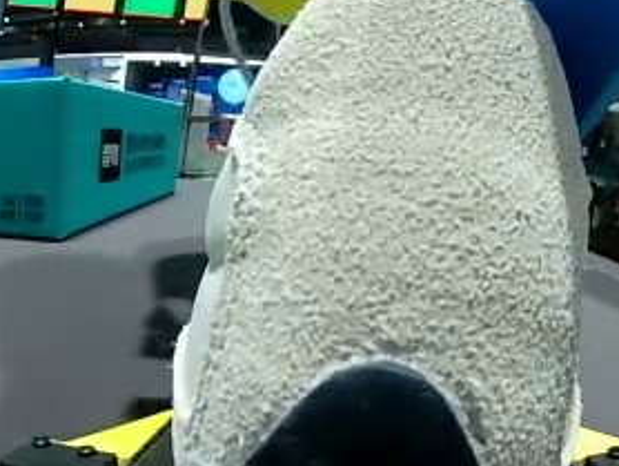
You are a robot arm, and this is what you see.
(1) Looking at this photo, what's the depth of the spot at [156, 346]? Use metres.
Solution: Depth: 0.210m.
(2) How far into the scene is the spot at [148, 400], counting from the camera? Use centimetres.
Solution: 16.4cm from the camera.
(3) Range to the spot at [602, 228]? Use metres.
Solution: Its depth is about 2.575m.
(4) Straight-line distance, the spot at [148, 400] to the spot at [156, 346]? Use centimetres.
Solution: 4.8cm
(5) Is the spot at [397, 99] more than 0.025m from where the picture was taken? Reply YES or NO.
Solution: YES
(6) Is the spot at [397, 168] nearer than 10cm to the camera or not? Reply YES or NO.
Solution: YES
